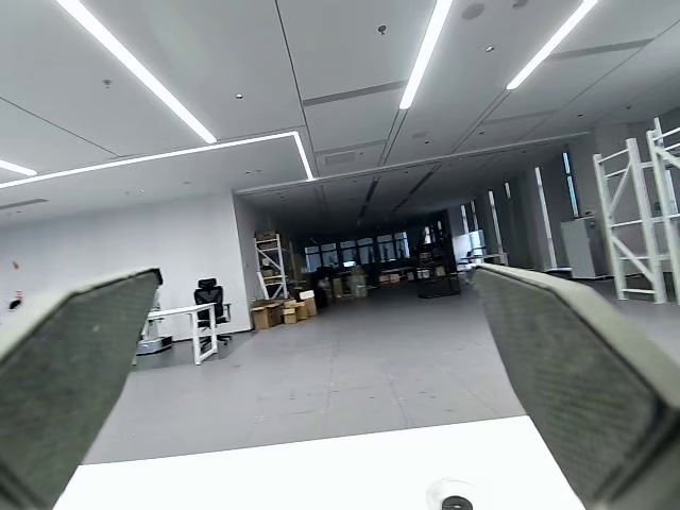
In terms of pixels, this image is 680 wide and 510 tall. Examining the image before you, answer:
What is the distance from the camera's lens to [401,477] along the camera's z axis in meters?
0.374

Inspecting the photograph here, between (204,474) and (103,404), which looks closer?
(103,404)

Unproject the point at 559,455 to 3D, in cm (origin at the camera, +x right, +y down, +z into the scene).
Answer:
(4.4, 3.8, 6.4)

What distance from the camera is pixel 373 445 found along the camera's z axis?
445mm

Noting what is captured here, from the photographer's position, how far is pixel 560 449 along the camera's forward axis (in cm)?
6.4

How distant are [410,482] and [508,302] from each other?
37.3 centimetres

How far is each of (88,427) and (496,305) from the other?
96mm

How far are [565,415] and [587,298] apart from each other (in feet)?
0.076

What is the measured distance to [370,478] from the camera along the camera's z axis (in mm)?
380

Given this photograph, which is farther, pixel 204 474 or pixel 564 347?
pixel 204 474

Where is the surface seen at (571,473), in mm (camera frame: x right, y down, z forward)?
(44, 39, 61)

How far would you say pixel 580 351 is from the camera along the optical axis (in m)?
0.057

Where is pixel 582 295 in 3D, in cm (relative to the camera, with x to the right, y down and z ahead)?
(4.6, 0.5, 6.1)

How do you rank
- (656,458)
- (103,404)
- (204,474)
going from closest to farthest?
(656,458) < (103,404) < (204,474)

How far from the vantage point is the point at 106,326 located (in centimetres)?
6.9

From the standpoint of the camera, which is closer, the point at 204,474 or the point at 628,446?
the point at 628,446

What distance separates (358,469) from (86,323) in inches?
16.61

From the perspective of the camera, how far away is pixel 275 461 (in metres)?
0.443

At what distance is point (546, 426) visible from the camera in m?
0.068

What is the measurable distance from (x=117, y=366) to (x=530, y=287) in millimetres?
93

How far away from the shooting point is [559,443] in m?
0.064

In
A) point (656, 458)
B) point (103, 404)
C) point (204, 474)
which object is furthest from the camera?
point (204, 474)

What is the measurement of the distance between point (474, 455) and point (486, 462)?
0.71 inches
